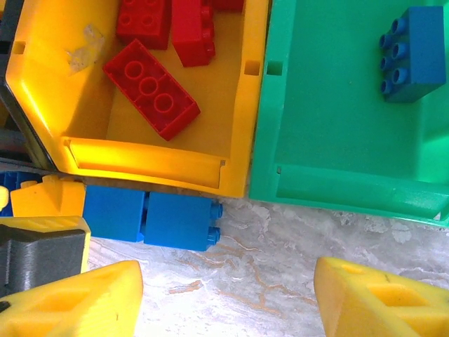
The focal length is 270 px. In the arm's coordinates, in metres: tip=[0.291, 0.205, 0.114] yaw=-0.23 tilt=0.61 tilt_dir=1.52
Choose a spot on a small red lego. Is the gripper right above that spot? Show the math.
Small red lego: pixel (141, 77)
Spot straight below the gripper: (245, 242)
Offset right in the image: about -0.064 m
Offset up in the image: about 0.110 m
Image right, in the arm's axes = (cos(yaw), sin(yaw)) = (cos(-0.23), sin(-0.23)) = (0.974, -0.228)
Image up, in the arm's axes = (-sin(yaw), cos(yaw)) = (0.228, 0.974)
Move = offset right * image right + offset up * image up = -0.064 * (0.974, -0.228) + 0.110 * (0.228, 0.974) = (-0.037, 0.122) m
New position = tip + move = (0.291, 0.205) + (-0.037, 0.122) = (0.254, 0.327) m
Distance to move = sqrt((-0.037)^2 + 0.122^2) = 0.127 m
Lined up (within 0.02 m)? 0.127 >= 0.02, so no
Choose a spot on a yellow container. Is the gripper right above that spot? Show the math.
Yellow container: pixel (53, 76)
Spot straight below the gripper: (245, 242)
Offset right in the image: about -0.095 m
Offset up in the image: about 0.094 m
Image right, in the arm's axes = (cos(yaw), sin(yaw)) = (cos(-0.23), sin(-0.23)) = (0.974, -0.228)
Image up, in the arm's axes = (-sin(yaw), cos(yaw)) = (0.228, 0.974)
Move = offset right * image right + offset up * image up = -0.095 * (0.974, -0.228) + 0.094 * (0.228, 0.974) = (-0.071, 0.113) m
New position = tip + move = (0.291, 0.205) + (-0.071, 0.113) = (0.220, 0.318) m
Distance to move = sqrt((-0.071)^2 + 0.113^2) = 0.133 m
Lined up (within 0.02 m)? 0.133 >= 0.02, so no
